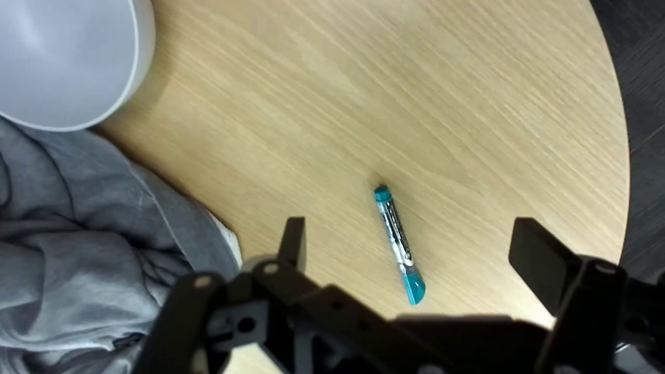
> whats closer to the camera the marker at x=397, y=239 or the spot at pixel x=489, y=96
the spot at pixel x=489, y=96
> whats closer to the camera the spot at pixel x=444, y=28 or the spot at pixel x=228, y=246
the spot at pixel x=444, y=28
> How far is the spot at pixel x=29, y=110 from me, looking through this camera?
roughly 30.6 centimeters
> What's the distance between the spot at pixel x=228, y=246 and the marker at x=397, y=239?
roughly 17.0 centimeters
